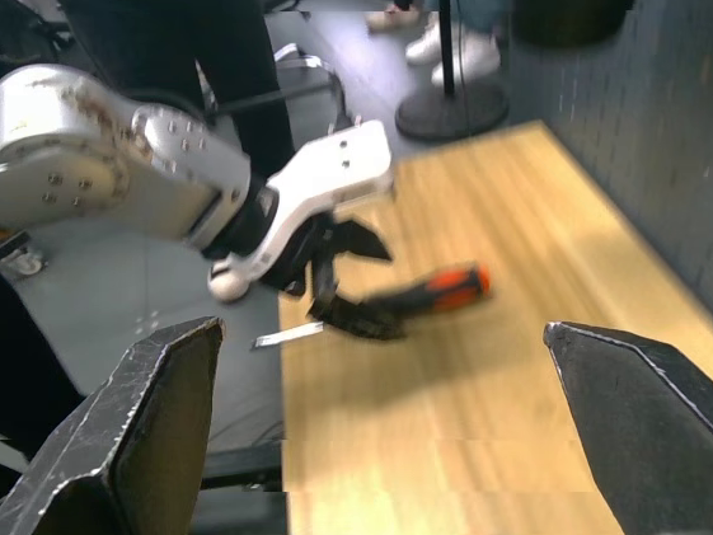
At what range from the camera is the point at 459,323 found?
0.364m

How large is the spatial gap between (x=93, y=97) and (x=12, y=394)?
0.647 m

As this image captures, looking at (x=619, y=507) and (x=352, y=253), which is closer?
(x=619, y=507)

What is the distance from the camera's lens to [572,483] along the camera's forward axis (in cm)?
27.3

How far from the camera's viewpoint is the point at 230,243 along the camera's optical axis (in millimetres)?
294

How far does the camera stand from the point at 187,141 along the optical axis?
0.268 meters

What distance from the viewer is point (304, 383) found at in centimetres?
35.2

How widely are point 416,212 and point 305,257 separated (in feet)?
0.608

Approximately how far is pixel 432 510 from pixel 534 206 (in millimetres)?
278

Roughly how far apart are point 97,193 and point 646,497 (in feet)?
0.801

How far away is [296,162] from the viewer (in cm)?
30.1

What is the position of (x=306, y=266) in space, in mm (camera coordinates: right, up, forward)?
(-31, 1, 317)

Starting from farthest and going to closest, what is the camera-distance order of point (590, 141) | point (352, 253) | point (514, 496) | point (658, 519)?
point (590, 141) → point (352, 253) → point (514, 496) → point (658, 519)

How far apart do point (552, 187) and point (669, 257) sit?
0.123 meters

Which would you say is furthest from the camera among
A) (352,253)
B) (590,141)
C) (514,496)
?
(590,141)

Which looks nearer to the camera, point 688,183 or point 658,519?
point 658,519

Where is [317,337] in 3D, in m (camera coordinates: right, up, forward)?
(-0.030, -0.053, 0.379)

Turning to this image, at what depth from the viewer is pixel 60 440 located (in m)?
0.062

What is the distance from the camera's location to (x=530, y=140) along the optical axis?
0.519m

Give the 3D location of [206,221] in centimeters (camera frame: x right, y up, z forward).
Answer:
(-8.4, 2.6, 28.1)

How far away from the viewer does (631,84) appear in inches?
14.65

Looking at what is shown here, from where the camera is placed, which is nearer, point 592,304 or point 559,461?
point 559,461

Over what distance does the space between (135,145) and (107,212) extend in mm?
38
